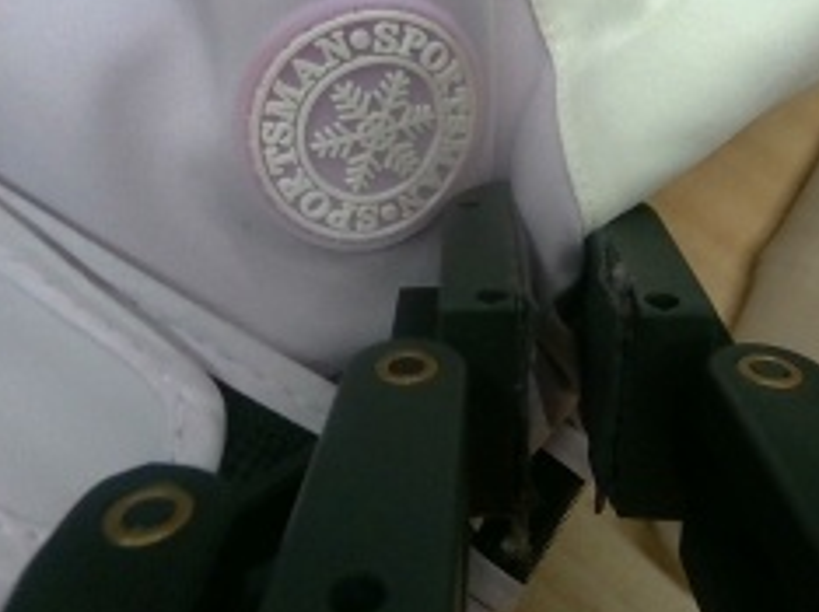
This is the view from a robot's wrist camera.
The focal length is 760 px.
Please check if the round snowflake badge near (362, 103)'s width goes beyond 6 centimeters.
No
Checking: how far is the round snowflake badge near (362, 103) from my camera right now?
9.0 centimeters, roughly.
